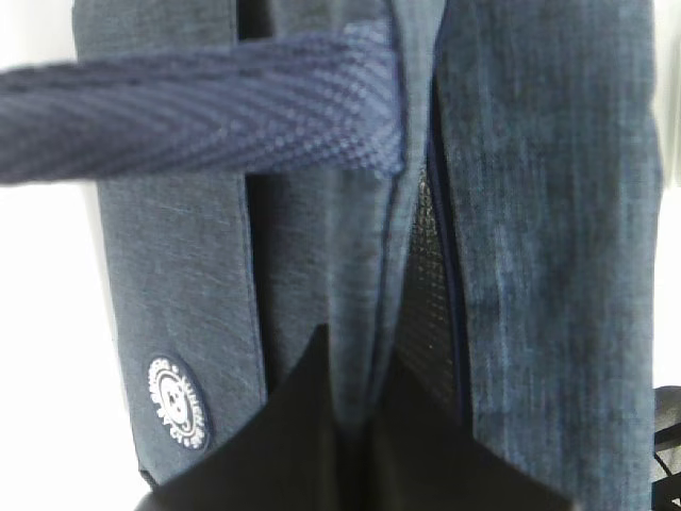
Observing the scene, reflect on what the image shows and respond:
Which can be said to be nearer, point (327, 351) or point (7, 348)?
point (327, 351)

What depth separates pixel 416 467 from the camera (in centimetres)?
6.6

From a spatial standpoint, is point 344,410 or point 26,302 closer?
point 344,410

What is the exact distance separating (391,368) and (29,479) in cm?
28.1

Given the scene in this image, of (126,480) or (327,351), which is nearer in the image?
(327,351)

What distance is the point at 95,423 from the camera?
293 millimetres

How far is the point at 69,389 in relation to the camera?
0.287 meters

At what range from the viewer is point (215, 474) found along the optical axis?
0.209 ft

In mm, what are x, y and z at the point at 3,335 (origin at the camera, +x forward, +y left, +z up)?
(272, 174, -50)

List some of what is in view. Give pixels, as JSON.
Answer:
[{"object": "round white logo", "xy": [178, 402]}]

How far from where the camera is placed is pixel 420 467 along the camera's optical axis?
66mm

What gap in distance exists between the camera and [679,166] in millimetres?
394

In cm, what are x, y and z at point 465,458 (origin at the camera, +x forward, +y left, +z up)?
(6.9, -1.6, -2.9)

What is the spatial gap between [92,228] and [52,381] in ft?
0.280

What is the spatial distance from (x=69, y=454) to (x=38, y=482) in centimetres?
2.2

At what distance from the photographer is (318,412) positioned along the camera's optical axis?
0.269 feet

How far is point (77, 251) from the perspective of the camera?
0.278 meters
